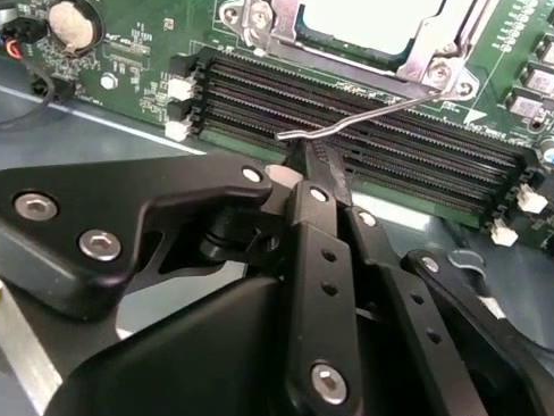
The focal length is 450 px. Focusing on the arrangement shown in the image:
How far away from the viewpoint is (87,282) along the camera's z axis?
69 millimetres

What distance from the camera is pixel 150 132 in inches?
8.50

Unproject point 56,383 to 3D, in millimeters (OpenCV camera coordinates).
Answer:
(-31, 25, 64)

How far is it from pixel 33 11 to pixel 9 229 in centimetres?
16.8

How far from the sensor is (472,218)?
20.7 cm

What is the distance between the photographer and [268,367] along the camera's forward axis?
0.072 m

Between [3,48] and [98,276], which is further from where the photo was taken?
[3,48]

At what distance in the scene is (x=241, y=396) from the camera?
0.217ft

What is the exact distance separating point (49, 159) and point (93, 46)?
53 mm

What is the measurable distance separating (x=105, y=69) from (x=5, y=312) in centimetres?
15.9

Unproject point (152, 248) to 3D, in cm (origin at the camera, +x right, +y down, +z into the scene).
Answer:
(-2.7, 0.9, 9.9)

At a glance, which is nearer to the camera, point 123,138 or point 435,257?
point 435,257

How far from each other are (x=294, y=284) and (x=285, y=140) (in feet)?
0.412

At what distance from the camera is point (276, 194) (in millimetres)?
123

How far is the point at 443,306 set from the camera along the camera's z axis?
0.111 meters

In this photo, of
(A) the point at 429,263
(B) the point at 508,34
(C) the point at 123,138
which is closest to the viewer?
(A) the point at 429,263

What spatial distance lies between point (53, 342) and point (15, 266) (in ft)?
0.044

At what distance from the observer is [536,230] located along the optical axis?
20.6 centimetres

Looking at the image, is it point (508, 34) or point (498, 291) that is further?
point (498, 291)

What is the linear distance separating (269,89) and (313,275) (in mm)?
120

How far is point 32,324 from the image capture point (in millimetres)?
68

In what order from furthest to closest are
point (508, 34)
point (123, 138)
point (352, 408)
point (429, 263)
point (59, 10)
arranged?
point (123, 138) → point (59, 10) → point (508, 34) → point (429, 263) → point (352, 408)

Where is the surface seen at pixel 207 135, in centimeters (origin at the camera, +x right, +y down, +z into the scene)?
(-3.3, -3.4, 21.1)
